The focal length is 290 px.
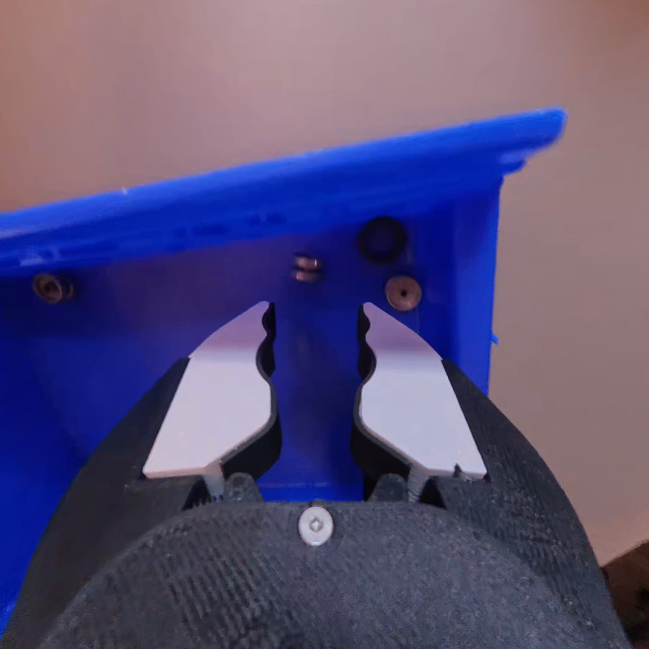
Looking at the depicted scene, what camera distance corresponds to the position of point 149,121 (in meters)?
0.144

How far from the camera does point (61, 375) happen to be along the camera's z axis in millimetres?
201

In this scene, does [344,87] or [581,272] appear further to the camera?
[581,272]

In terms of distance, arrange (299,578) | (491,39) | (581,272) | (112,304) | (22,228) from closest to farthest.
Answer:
(299,578), (22,228), (491,39), (581,272), (112,304)

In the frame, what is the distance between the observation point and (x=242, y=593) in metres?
0.042

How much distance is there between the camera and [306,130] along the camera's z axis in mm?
141

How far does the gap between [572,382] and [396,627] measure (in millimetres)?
195

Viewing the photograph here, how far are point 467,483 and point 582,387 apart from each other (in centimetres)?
17.0

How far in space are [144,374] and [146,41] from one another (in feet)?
0.593

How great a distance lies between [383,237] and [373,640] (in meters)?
0.142

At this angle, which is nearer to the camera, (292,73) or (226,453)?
(226,453)

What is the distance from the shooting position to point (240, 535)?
0.157 ft

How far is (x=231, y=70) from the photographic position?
135 mm

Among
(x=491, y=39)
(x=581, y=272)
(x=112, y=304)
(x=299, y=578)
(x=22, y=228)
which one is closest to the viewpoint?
(x=299, y=578)

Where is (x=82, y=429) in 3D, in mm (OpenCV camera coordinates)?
(-185, 80, 217)

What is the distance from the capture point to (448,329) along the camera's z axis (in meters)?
0.127

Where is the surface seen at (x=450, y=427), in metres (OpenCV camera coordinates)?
(0.031, 0.025, 0.072)

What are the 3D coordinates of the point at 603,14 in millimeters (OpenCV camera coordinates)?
(111, -123, 120)

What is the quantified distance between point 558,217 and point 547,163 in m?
0.026

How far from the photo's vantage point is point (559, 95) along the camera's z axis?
130mm

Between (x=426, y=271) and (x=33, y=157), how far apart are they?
217 mm

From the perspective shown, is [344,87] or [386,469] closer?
[386,469]

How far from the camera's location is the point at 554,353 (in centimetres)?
17.2
